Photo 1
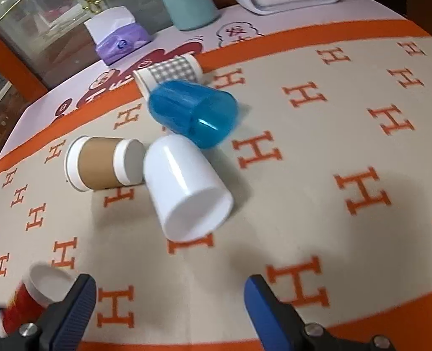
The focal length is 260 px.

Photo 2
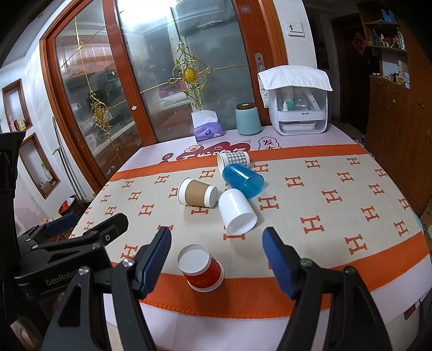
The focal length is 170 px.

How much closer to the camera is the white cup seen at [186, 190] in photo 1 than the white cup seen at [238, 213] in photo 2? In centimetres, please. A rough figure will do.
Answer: 11 centimetres
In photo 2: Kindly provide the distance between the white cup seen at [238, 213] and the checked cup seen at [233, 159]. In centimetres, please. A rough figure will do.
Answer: Approx. 21 centimetres
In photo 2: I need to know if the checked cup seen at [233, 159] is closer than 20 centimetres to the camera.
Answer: No
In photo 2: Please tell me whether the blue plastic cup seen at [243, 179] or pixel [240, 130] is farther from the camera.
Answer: Pixel [240, 130]
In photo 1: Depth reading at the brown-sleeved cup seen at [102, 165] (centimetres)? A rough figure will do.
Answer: Approx. 26 centimetres
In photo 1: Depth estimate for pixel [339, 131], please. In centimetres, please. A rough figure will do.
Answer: Approx. 26 centimetres
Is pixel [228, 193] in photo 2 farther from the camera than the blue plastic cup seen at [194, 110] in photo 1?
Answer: Yes
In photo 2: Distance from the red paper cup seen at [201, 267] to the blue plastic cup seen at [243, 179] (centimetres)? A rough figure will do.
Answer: Approx. 23 centimetres
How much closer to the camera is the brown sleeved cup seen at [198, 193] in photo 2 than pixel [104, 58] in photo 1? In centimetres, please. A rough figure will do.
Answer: 17 centimetres
